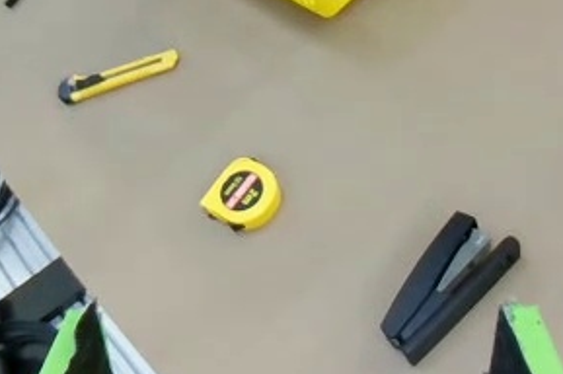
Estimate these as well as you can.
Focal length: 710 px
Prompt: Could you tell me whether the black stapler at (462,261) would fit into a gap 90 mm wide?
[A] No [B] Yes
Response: [B] Yes

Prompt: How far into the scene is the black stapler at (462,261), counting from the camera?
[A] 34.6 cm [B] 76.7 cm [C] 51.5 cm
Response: [C] 51.5 cm

